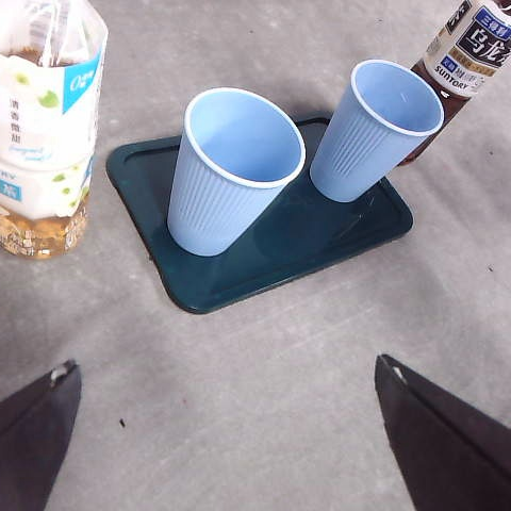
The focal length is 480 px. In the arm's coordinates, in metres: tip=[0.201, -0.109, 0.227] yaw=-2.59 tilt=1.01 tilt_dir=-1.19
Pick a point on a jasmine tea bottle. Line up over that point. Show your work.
Jasmine tea bottle: at (35, 118)
Going straight down, the gripper lands at: (137, 507)
Offset right in the image ≈ -0.081 m
Offset up in the image ≈ 0.139 m
Image right, in the arm's axes = (cos(yaw), sin(yaw)) = (cos(-2.59), sin(-2.59)) = (-0.852, -0.524)
Image up, in the arm's axes = (-sin(yaw), cos(yaw)) = (0.524, -0.852)
Move = offset right · image right + offset up · image up = -0.081 · (-0.852, -0.524) + 0.139 · (0.524, -0.852) = (0.142, -0.076) m
New position = tip + move = (0.201, -0.109) + (0.142, -0.076) = (0.343, -0.185) m
Distance to move = √(0.142² + (-0.076)²) = 0.161 m
Lined up before moving (within 0.02 m)? 0.161 ≥ 0.02, so no
